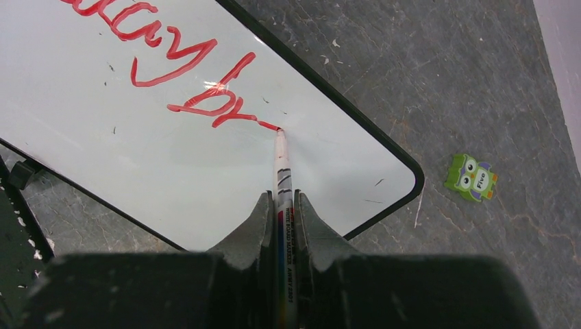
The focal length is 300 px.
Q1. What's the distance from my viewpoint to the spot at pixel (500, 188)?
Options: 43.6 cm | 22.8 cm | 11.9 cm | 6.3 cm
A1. 43.6 cm

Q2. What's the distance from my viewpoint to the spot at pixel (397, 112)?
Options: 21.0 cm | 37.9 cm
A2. 37.9 cm

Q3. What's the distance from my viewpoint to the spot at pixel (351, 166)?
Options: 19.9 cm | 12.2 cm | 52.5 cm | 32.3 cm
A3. 19.9 cm

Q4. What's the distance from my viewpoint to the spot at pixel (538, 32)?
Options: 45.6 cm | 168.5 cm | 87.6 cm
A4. 45.6 cm

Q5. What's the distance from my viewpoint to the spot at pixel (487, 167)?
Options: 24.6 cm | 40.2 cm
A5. 40.2 cm

